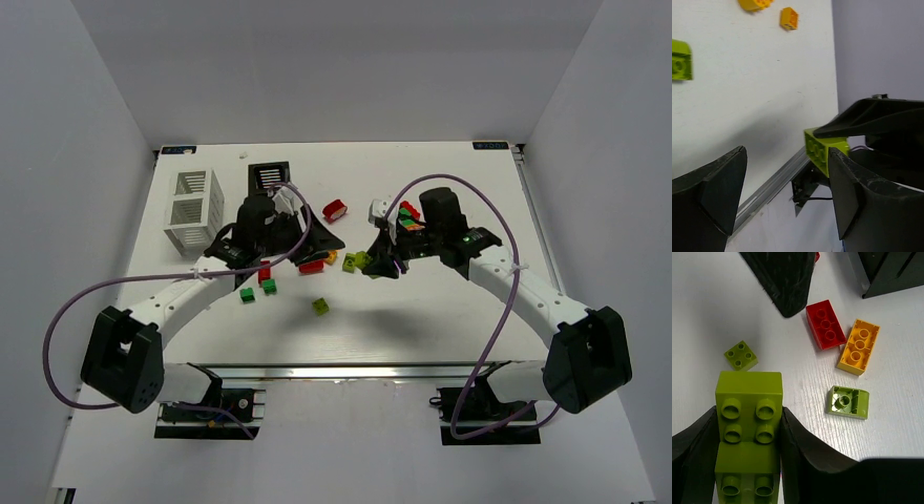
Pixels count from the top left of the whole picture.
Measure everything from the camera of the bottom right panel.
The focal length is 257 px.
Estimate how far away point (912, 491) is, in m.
0.031
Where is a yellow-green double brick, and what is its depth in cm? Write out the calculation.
Location: (748, 439)
Edges: (721, 441), (776, 443)
Span in pixels = sqrt((776 - 721)^2 + (443 - 441)^2) = 55 px
True span: about 2.9 cm
Distance = focal length * true span / span in pixels = 257 * 2.9 / 55 = 13.6 cm
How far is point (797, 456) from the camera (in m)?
0.081
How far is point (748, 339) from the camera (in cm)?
35.1
